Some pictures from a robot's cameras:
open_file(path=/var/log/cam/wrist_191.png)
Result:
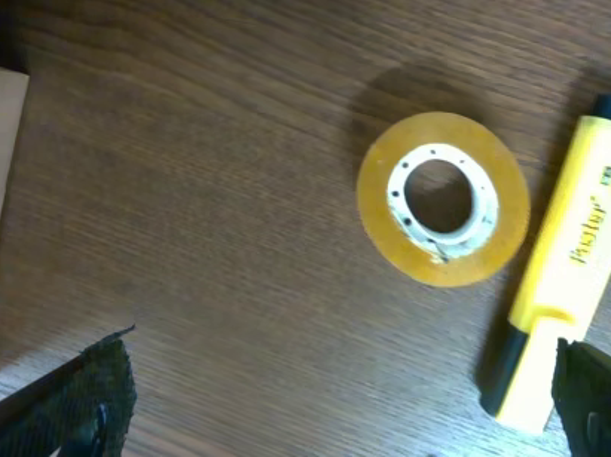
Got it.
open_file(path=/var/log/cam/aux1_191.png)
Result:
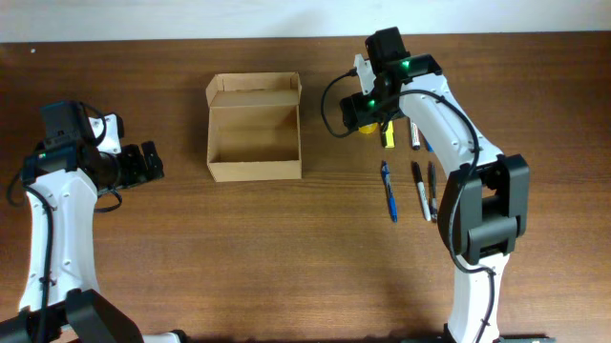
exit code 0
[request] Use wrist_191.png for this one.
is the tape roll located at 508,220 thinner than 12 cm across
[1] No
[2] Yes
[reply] 2
